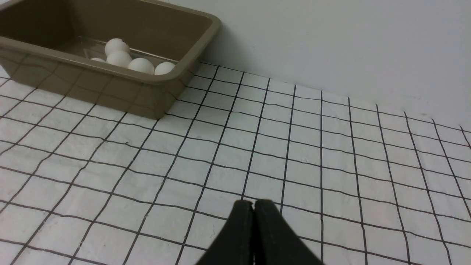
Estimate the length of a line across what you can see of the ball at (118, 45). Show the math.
Real span ~ 3.6 cm
Edge pixels: (105, 47), (127, 45)
Apparent span = sqrt((127 - 105)**2 + (47 - 45)**2) = 22 px
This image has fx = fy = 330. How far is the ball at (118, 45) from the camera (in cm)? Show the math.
Distance = focal length * real span / apparent span = 330 * 3.6 / 22 = 54.0 cm
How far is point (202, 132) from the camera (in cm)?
47.6
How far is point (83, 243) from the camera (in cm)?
33.0
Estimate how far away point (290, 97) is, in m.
0.572
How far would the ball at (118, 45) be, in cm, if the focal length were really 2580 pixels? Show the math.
Distance = focal length * real span / apparent span = 2580 * 3.6 / 22 = 422.2 cm
